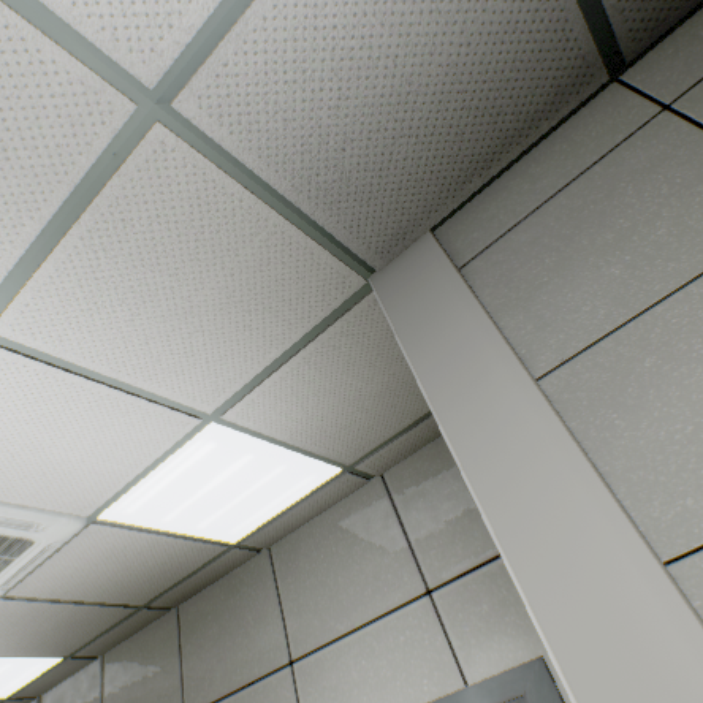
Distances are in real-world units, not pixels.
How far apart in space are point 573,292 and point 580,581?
0.73 meters

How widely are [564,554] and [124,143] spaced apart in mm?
1497

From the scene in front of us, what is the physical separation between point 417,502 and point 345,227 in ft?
5.91

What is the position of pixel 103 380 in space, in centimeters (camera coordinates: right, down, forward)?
(-99, 11, 194)

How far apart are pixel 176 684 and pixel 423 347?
331 cm

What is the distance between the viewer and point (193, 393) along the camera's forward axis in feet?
6.98

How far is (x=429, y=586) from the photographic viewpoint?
273 cm

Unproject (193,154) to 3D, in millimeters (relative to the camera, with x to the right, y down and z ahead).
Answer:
(-451, -563, 1374)

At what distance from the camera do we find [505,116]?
62.4 inches

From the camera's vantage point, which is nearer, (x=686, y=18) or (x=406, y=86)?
(x=406, y=86)

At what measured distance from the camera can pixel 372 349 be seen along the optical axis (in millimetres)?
2248

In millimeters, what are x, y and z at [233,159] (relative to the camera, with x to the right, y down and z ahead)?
(-351, -569, 1433)

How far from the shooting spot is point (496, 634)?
246 cm

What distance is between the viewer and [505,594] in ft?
8.18

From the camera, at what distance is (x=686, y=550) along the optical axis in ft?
3.63

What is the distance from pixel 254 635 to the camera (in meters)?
3.30

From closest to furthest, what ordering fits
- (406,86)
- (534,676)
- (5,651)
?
(406,86) → (534,676) → (5,651)

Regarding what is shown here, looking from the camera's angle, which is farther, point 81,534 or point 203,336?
point 81,534

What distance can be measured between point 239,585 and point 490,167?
10.3 ft

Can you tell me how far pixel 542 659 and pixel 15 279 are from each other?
2517 millimetres

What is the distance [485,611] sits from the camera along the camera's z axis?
2523 mm

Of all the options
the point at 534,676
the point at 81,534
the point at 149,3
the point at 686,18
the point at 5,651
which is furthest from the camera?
the point at 5,651

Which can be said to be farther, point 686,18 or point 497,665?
point 497,665
